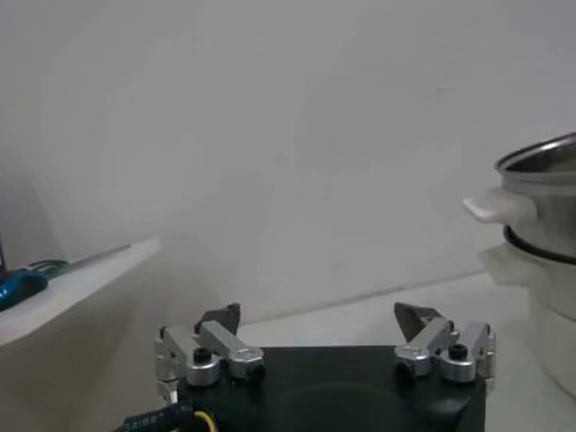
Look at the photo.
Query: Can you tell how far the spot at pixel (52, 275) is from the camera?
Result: Approx. 54 cm
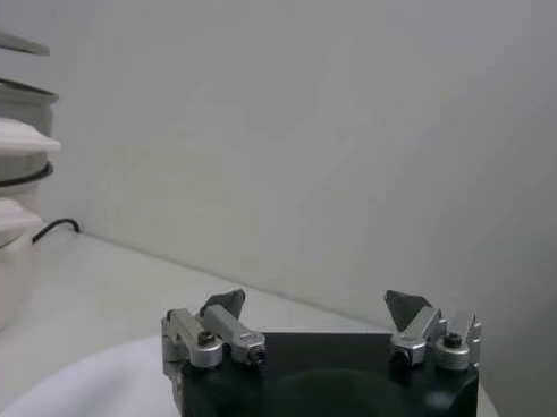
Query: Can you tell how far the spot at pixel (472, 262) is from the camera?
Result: Approx. 49 cm
